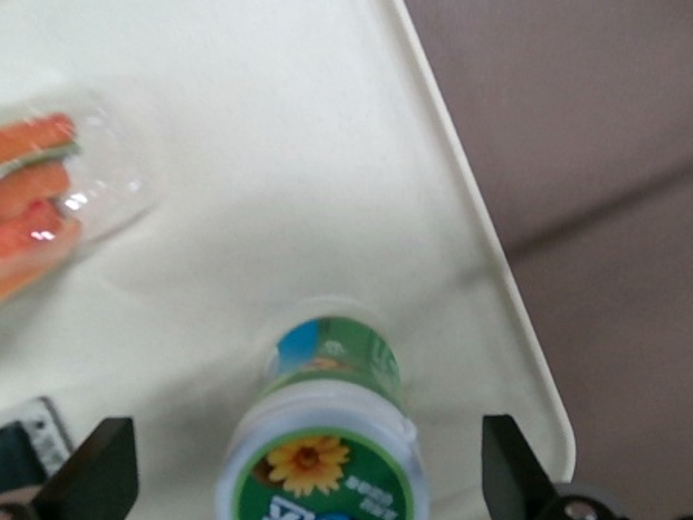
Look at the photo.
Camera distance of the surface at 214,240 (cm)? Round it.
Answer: 22
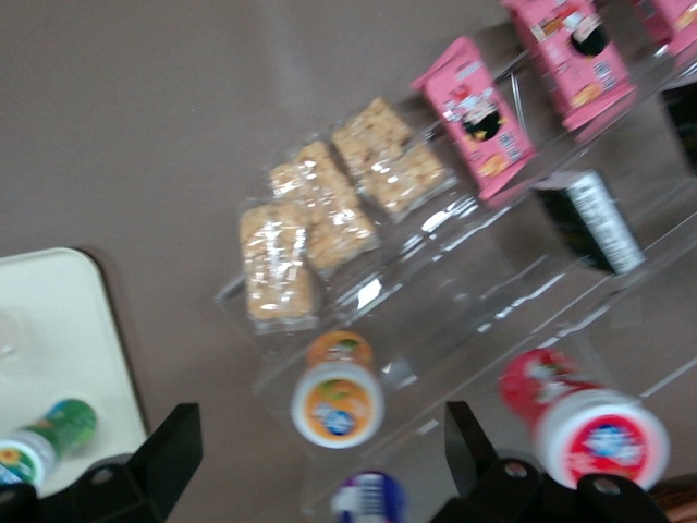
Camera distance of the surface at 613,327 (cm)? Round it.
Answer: 43
